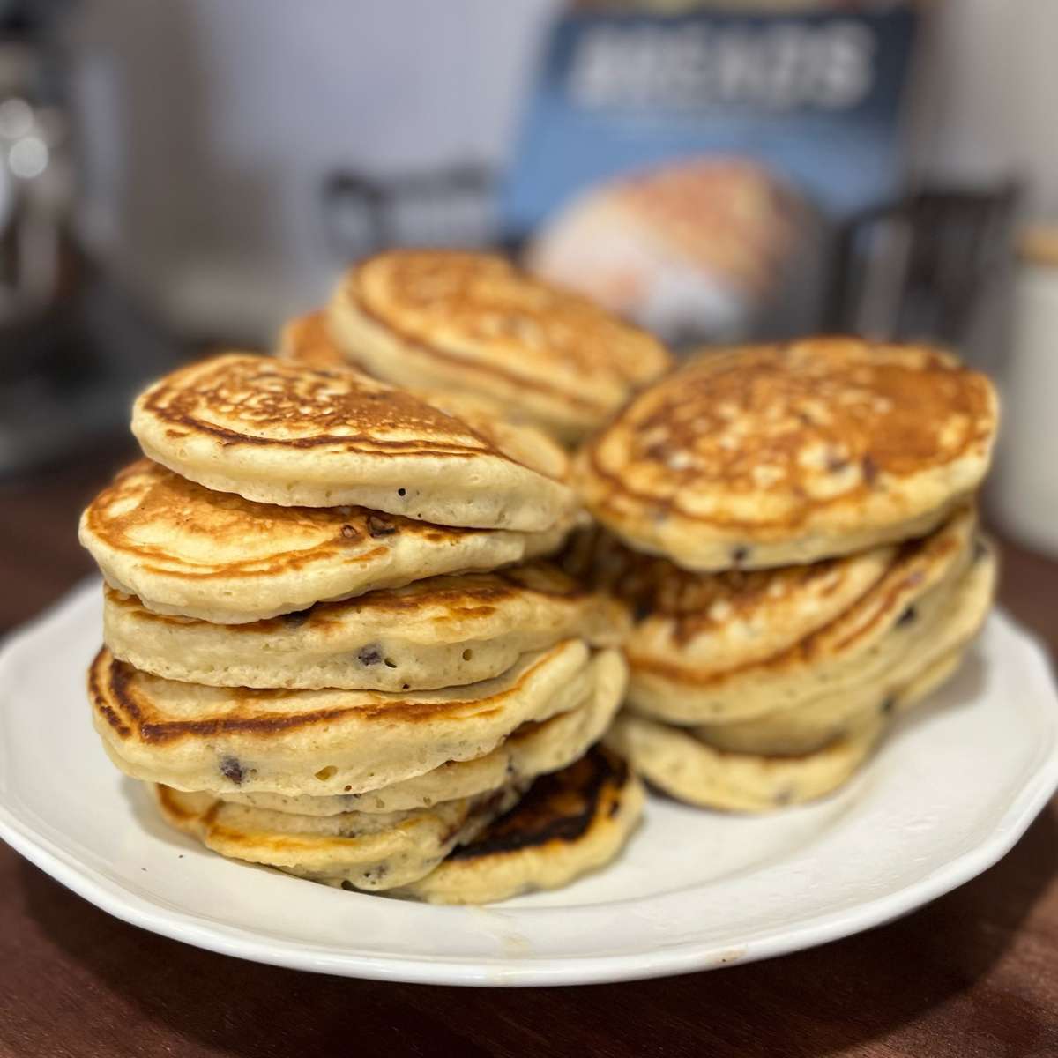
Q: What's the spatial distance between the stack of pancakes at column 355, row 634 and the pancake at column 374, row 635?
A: 0.4 cm
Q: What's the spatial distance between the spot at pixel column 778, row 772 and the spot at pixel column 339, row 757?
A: 11.8 cm
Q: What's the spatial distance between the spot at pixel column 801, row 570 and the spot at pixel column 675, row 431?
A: 5.0 cm
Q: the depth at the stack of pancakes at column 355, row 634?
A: 35.7 cm
